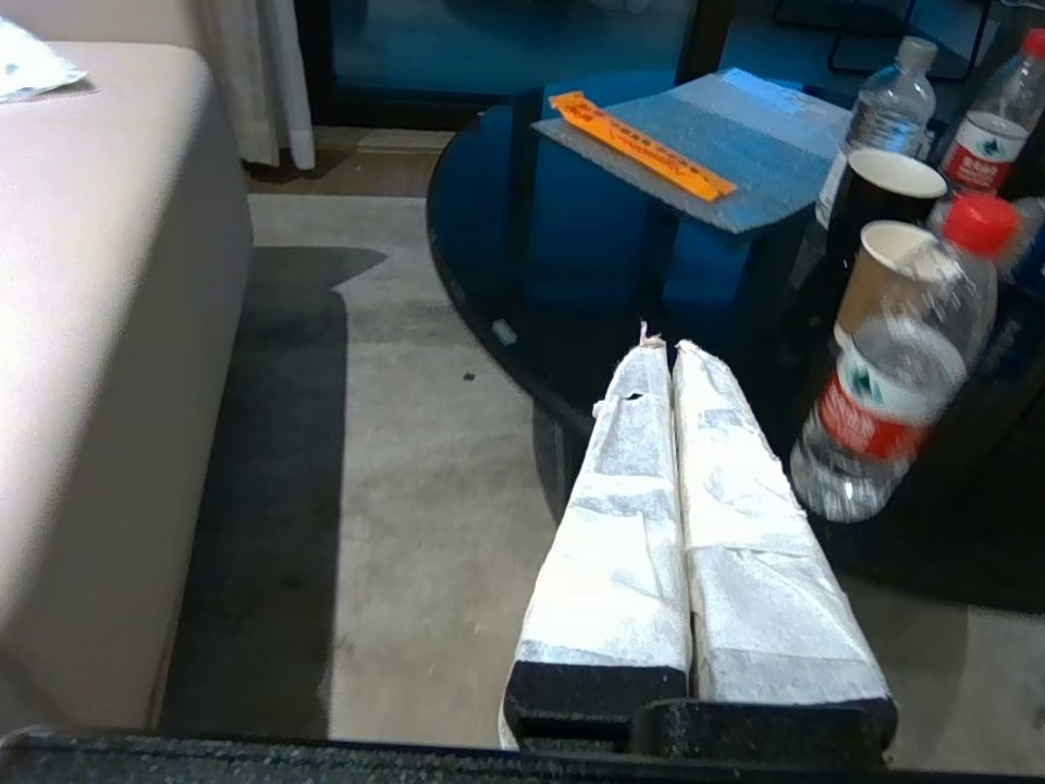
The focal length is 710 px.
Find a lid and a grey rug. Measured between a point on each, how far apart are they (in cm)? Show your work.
Lid: at (980, 221), depth ~ 33.1 cm
Grey rug: at (376, 531), depth ~ 91.7 cm
Difference across the image ~ 53.1 cm
Depth difference = 91.7 - 33.1 = 58.6 cm
Distance = sqrt(difference across the image**2 + depth difference**2) = sqrt(53.1**2 + 58.6**2) = 79.1 cm
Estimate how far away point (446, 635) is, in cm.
82.8
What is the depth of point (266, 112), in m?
1.42
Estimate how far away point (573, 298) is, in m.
0.60
